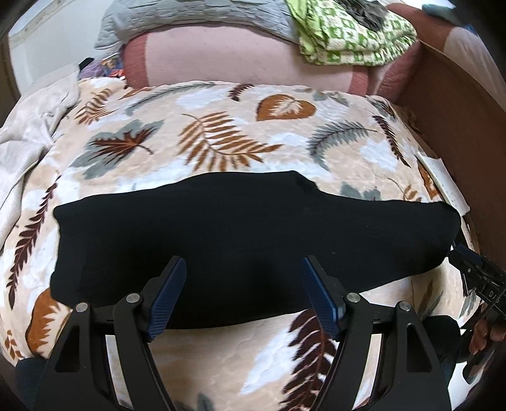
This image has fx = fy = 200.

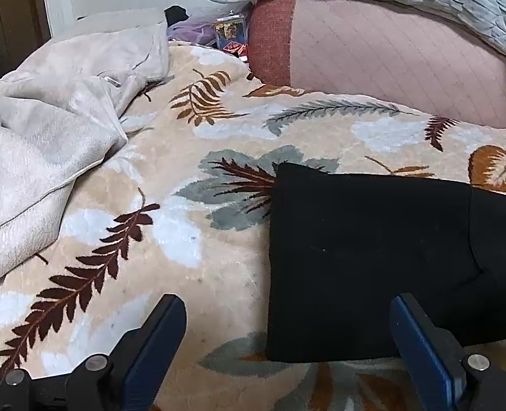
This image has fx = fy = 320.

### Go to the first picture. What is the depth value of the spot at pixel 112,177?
226mm

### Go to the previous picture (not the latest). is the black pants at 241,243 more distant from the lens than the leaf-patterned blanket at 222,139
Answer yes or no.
no

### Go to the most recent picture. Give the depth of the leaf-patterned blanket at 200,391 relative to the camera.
176mm

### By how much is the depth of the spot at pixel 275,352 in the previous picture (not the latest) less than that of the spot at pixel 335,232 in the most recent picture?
74mm

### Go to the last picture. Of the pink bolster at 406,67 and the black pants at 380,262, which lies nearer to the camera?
the black pants

